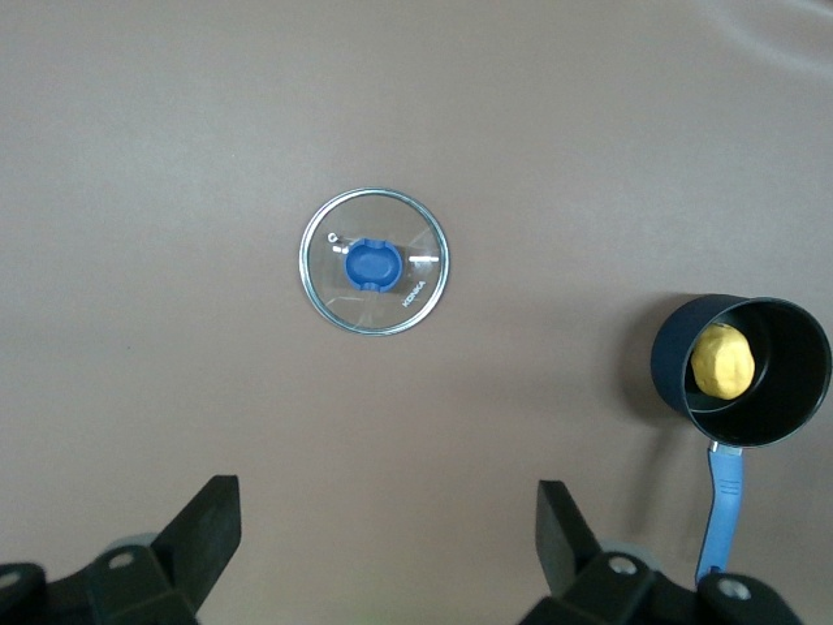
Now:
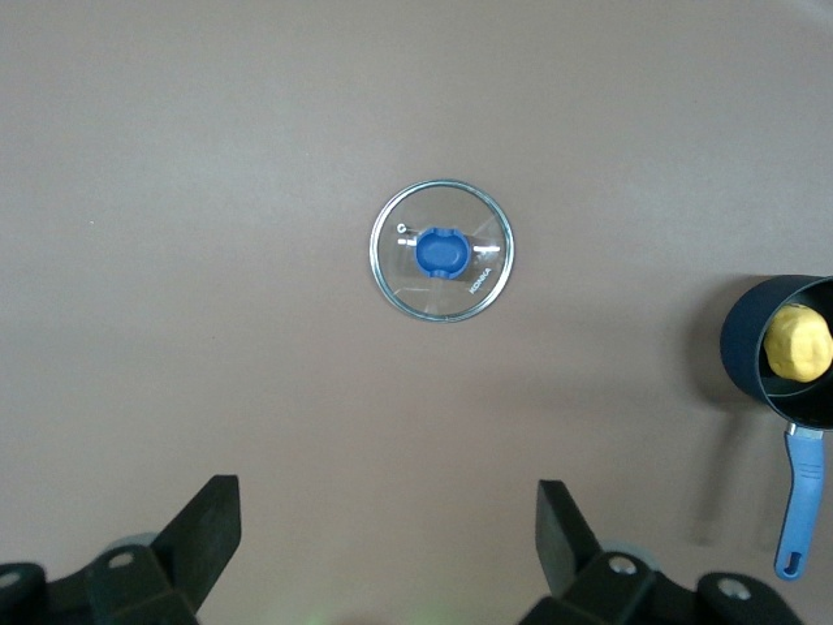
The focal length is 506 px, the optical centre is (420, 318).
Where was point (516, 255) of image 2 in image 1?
[451, 268]
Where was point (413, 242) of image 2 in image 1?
[345, 252]
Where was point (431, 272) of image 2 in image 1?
[361, 285]
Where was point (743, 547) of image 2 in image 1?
[669, 558]
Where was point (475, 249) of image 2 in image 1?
[411, 260]
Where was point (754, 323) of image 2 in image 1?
[683, 340]
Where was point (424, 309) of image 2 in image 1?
[357, 321]
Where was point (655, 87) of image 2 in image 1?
[592, 104]
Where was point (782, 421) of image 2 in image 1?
[706, 438]
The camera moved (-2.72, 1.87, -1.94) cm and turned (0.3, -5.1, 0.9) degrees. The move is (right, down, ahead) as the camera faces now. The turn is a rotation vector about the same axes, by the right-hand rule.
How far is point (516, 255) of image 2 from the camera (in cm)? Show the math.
Match in image 1: (451, 268)
Lens distortion: small
Without the rotation = (451, 268) rotated by (-0.3, 5.1, -0.9) degrees = (496, 269)
Shift in x = 496 - 516 = -20 px
Pixels from centre = 496 - 420 = 76 px
Depth = (focal length × move right - pixels from centre × move ahead) / shift = (506 × (-2.72) - 76 × (-1.94)) / (-20) = (-1376.32 - (-147.44)) / (-20) = -1228.88 / (-20) = 61.4 cm
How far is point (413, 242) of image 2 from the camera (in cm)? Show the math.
Match in image 1: (345, 252)
Lens distortion: small
Without the rotation = (345, 252) rotated by (-0.3, 5.1, -0.9) degrees = (390, 256)
Shift in x = 390 - 413 = -23 px
Pixels from centre = 390 - 420 = -30 px
Depth = (focal length × move right - pixels from centre × move ahead) / shift = (506 × (-2.72) - (-30) × (-1.94)) / (-23) = (-1376.32 - 58.2) / (-23) = -1434.52 / (-23) = 62.4 cm
